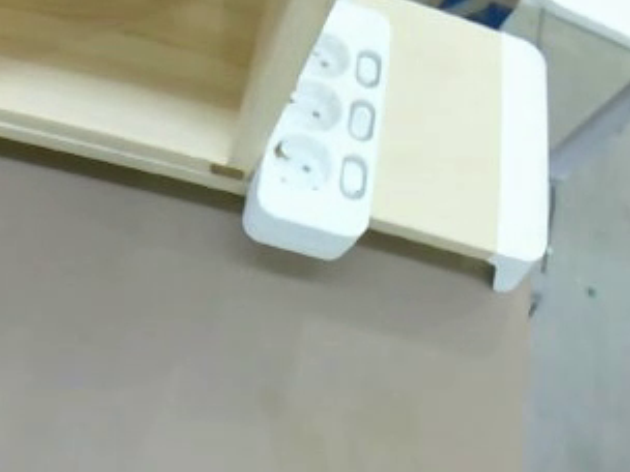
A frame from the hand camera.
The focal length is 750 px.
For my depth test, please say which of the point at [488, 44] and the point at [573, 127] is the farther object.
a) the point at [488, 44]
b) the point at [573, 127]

b)

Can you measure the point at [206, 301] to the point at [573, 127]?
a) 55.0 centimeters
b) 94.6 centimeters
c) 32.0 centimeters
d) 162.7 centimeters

d)

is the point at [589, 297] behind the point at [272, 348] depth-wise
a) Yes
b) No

a)

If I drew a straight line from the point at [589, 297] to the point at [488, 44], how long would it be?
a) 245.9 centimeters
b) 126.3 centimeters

b)

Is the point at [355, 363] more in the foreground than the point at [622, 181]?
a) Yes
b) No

a)

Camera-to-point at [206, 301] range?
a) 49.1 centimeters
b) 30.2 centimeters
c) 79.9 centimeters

a)

